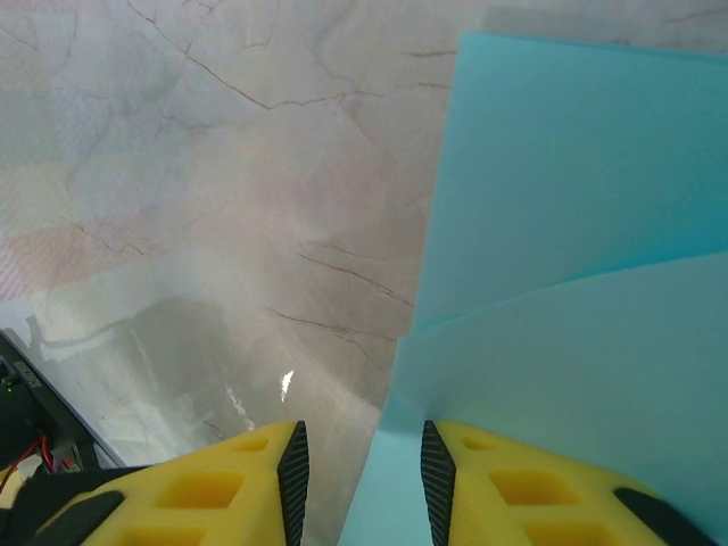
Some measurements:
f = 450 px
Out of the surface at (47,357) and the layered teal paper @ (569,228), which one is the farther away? The farther one is the surface at (47,357).
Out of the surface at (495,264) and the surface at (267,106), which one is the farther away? The farther one is the surface at (267,106).
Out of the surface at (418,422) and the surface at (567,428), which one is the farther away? The farther one is the surface at (418,422).
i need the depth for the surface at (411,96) About 2.8 inches from the camera.
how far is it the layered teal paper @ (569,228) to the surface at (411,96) Close to 1.3 inches.
